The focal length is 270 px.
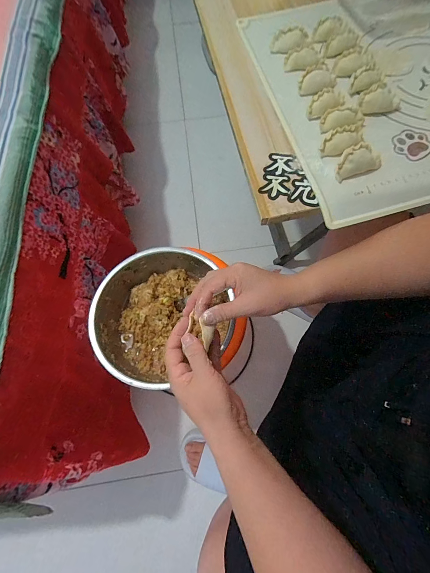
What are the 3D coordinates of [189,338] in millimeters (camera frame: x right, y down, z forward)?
(-27, 60, 315)

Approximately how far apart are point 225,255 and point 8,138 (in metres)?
0.58

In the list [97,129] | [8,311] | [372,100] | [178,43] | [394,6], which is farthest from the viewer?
[178,43]

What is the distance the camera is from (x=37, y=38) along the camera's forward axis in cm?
58.2

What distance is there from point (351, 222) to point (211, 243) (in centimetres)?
61.8

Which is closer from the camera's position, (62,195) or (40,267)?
(40,267)

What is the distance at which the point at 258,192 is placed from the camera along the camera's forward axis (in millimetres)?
336

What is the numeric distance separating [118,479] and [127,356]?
0.42 meters

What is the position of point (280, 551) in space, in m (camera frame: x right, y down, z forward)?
(0.055, 0.219, 0.218)

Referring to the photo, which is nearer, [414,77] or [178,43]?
[414,77]

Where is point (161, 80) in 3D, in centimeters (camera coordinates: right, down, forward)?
(-23.9, -95.2, 131.4)

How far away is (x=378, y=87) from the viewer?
0.35 m

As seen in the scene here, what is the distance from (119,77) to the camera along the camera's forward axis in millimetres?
1007

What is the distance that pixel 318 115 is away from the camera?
364 mm

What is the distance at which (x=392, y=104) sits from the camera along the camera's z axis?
0.36m

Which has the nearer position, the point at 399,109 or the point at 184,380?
the point at 184,380

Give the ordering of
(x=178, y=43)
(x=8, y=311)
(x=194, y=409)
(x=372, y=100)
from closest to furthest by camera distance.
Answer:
(x=194, y=409) < (x=372, y=100) < (x=8, y=311) < (x=178, y=43)

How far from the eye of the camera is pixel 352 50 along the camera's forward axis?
15.01 inches

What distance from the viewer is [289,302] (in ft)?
1.00

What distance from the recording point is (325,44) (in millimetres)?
400

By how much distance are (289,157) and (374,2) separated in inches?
13.74

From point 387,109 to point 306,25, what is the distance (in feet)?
0.77

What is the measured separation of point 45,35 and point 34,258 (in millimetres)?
489
